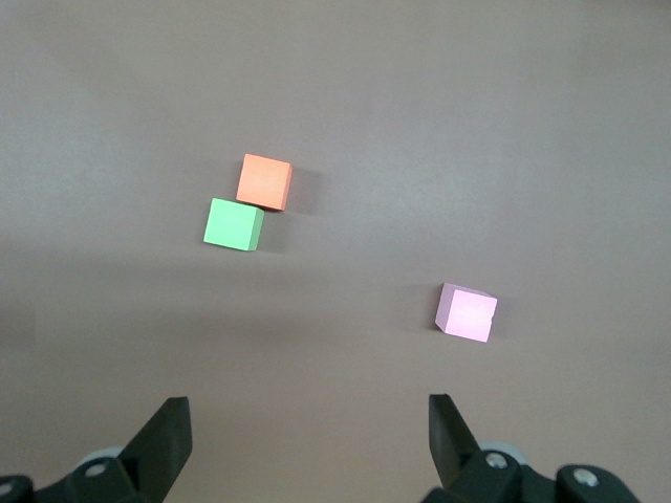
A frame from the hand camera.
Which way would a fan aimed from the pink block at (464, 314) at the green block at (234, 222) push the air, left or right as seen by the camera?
Left.
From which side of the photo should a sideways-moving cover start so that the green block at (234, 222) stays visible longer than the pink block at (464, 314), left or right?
Right.
